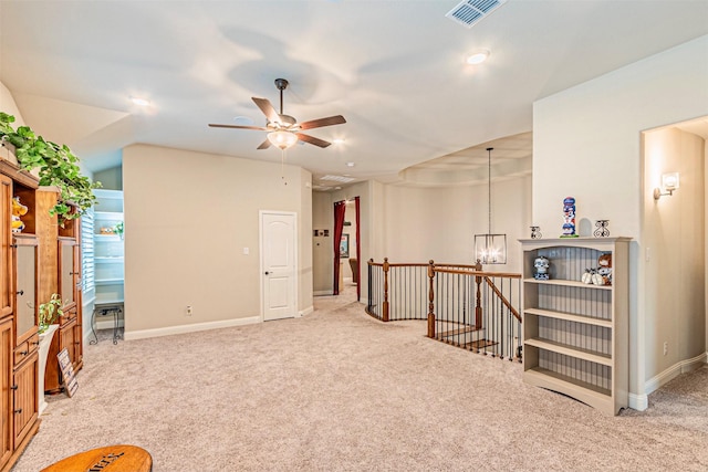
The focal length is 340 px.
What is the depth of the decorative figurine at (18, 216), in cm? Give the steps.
Edge pixels: (18, 196), (17, 232)
Physical size ≈ 27.3 cm
Apparent size = sqrt((18 - 17)^2 + (232 - 196)^2) = 36 px
Distance from the camera = focal length * physical size / apparent size = 340 * 27.3 / 36 = 257.8 cm
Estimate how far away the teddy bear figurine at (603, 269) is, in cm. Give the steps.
Edge pixels: (603, 253), (603, 285)
Physical size ≈ 28.7 cm
Apparent size = 285 - 253 = 32 px
Distance from the camera = focal length * physical size / apparent size = 340 * 28.7 / 32 = 304.9 cm
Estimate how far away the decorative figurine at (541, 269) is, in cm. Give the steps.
Edge pixels: (541, 255), (541, 280)
Physical size ≈ 24.6 cm
Apparent size = 280 - 255 = 25 px
Distance from the camera = focal length * physical size / apparent size = 340 * 24.6 / 25 = 334.6 cm
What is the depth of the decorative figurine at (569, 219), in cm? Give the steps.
Edge pixels: (569, 196), (569, 237)
Physical size ≈ 38.5 cm
Apparent size = 237 - 196 = 41 px
Distance from the camera = focal length * physical size / apparent size = 340 * 38.5 / 41 = 319.3 cm
